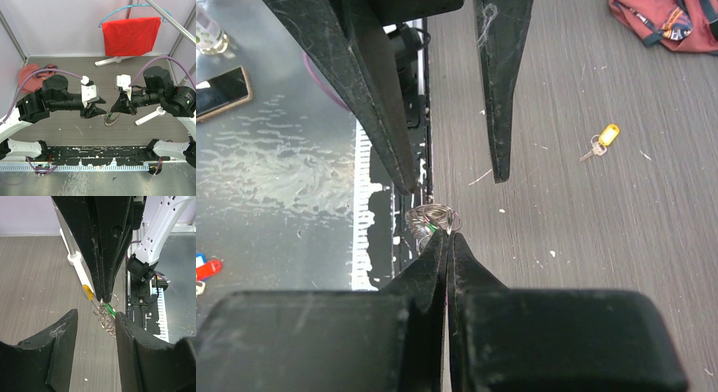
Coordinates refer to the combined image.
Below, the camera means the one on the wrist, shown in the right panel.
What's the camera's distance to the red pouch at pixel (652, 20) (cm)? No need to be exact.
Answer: around 58 centimeters
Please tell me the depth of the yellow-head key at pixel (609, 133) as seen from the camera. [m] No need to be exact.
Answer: around 0.56 meters
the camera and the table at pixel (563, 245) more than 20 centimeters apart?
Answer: yes
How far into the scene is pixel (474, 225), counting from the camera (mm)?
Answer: around 533 millimeters
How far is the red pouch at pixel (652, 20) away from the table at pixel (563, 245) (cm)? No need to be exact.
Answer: around 45 centimeters
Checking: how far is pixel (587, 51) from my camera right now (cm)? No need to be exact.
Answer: around 61 centimeters
